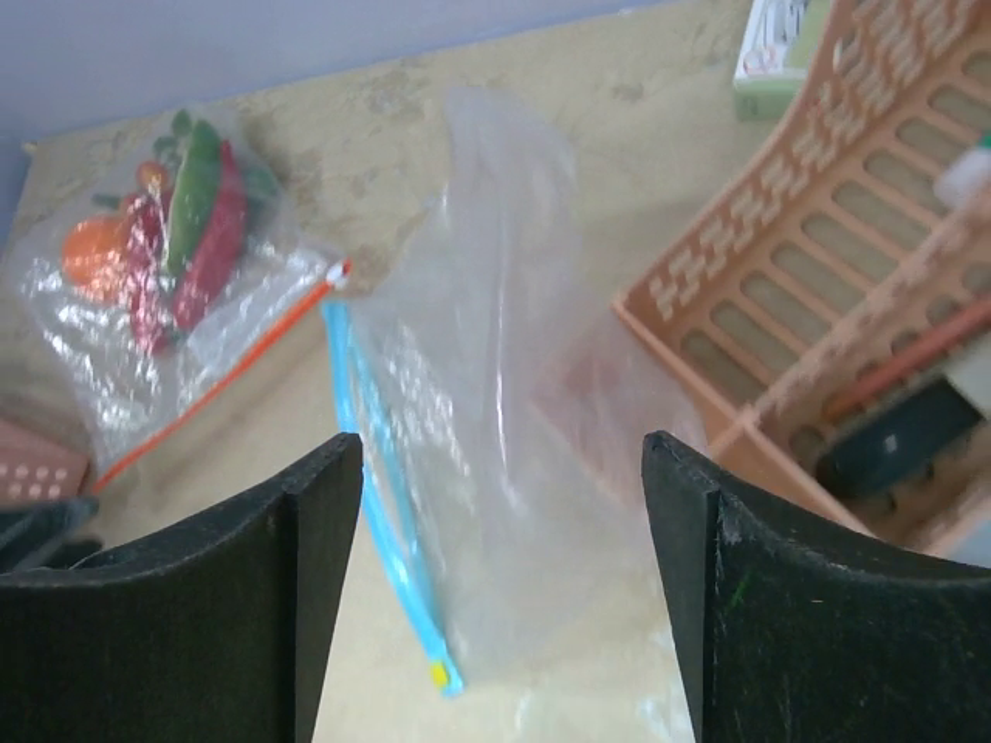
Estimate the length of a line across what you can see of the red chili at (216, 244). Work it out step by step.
Actual size ≈ 13.7 cm
Endpoints: (191, 329), (239, 170)
Size in pixels = sqrt((239 - 191)^2 + (329 - 170)^2) = 166 px
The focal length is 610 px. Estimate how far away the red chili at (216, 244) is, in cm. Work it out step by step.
Depth = focal length * actual size / size in pixels = 610 * 13.7 / 166 = 50.3 cm
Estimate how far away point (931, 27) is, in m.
0.29
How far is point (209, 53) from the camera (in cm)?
53.6
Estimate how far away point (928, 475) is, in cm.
29.3
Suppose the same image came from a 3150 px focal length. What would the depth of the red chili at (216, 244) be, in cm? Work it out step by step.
Depth = focal length * actual size / size in pixels = 3150 * 13.7 / 166 = 260.0 cm
